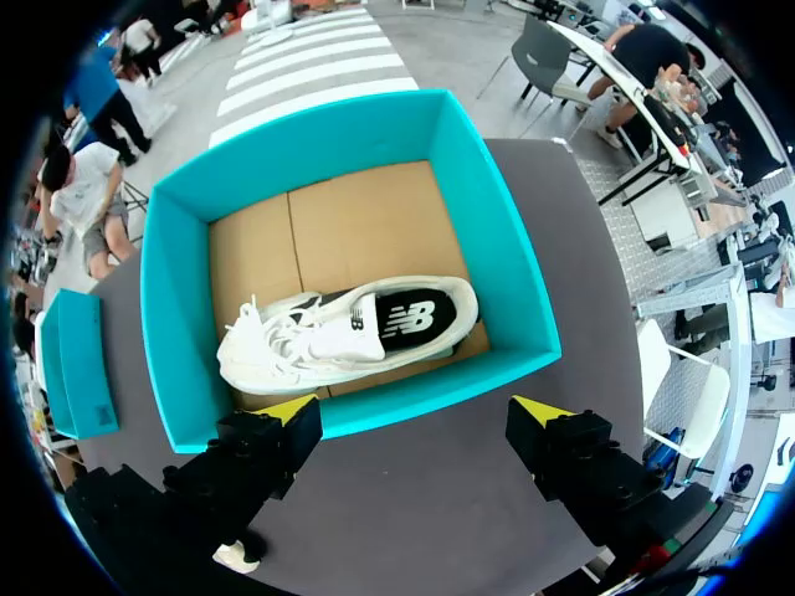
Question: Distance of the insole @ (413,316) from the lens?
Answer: about 27.3 cm

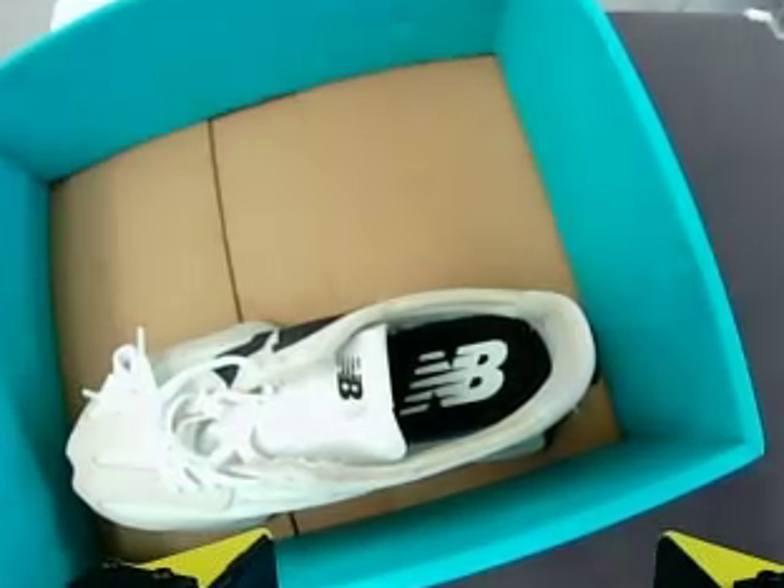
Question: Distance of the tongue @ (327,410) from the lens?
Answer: about 20.3 cm

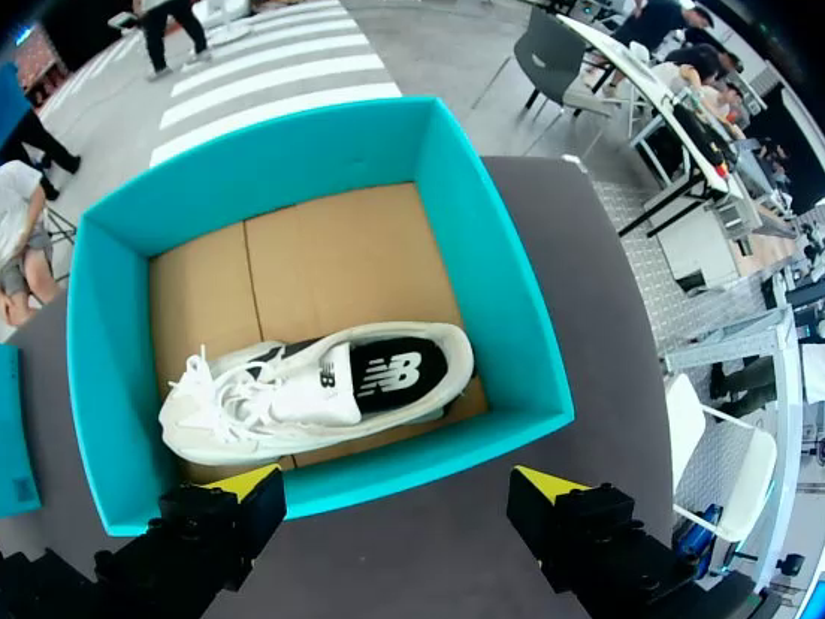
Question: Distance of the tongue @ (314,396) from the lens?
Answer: about 20.3 cm

